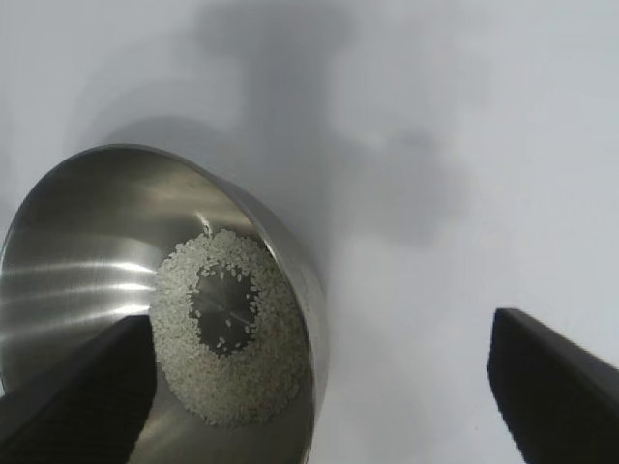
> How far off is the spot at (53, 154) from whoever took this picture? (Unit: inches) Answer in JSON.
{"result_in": 14.1}
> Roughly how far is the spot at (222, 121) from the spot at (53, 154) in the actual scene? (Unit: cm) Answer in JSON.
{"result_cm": 13.8}
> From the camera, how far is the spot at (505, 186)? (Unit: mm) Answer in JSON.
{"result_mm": 251}
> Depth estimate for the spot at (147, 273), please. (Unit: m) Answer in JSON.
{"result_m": 0.300}
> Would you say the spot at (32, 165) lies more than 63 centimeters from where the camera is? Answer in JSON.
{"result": false}
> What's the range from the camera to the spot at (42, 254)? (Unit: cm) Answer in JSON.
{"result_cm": 25.2}
